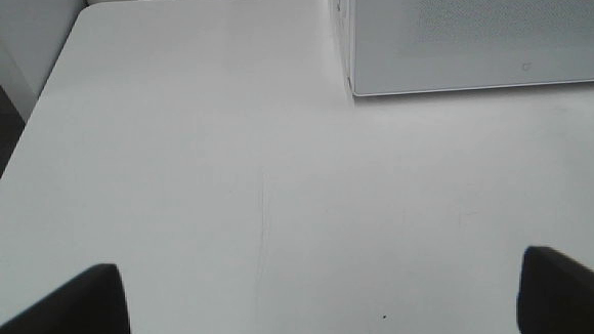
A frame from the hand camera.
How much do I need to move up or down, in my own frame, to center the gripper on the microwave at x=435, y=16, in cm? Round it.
4cm up
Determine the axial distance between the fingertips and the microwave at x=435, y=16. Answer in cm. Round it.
38cm
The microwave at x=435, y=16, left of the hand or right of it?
right
